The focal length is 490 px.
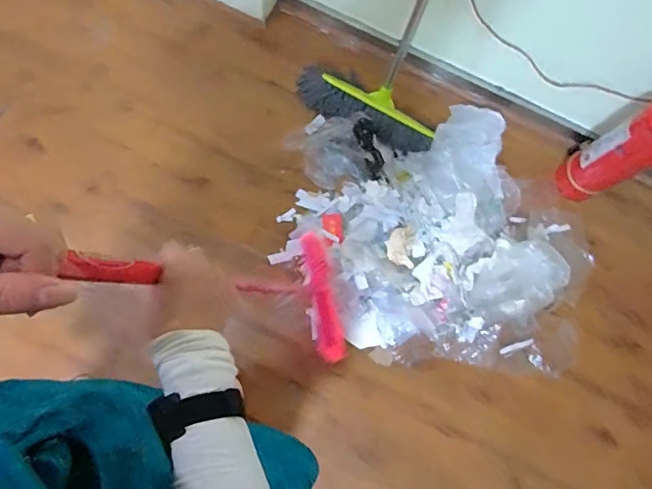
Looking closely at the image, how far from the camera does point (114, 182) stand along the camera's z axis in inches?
53.29

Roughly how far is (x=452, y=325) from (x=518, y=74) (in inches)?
27.56

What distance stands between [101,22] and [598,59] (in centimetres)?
138.2

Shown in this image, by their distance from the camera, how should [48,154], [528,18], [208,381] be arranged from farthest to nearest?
[48,154]
[528,18]
[208,381]

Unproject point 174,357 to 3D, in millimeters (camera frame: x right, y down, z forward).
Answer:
(-127, 95, 405)

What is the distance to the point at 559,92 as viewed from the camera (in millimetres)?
1311

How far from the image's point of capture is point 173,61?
147.7cm

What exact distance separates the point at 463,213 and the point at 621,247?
0.522 meters

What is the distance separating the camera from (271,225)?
1.353 metres

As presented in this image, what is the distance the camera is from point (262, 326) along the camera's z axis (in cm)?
133.1

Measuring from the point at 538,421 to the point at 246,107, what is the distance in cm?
116.6

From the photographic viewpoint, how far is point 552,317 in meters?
1.331

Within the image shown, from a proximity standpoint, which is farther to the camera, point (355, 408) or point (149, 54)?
point (149, 54)

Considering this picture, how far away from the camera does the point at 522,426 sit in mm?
1246

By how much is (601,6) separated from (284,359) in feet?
3.692

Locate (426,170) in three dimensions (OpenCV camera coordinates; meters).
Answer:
(0.272, -0.200, 1.331)

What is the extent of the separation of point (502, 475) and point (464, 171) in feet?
2.534

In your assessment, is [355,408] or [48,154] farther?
[48,154]

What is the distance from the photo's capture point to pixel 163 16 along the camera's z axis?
58.20 inches

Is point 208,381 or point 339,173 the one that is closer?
point 208,381

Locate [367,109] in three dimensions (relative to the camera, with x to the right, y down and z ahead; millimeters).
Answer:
(114, -374, 1354)

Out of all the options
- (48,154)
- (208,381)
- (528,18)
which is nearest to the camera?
(208,381)

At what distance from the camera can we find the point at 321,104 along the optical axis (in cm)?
139.1
